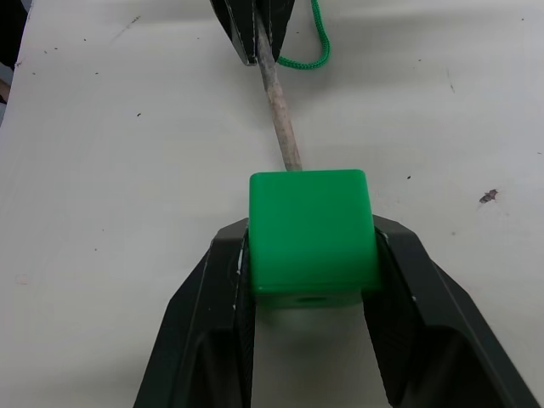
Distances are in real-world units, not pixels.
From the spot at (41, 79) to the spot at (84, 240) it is 0.073 m.
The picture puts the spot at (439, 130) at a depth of 0.116 m.
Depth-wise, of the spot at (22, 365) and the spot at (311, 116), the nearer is the spot at (22, 365).
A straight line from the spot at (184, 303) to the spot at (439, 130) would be 0.103 m long.
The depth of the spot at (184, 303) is 0.063 m.
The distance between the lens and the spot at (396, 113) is 0.119 m.
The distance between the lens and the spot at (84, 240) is 0.101 m.
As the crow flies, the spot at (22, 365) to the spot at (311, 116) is 0.113 m.
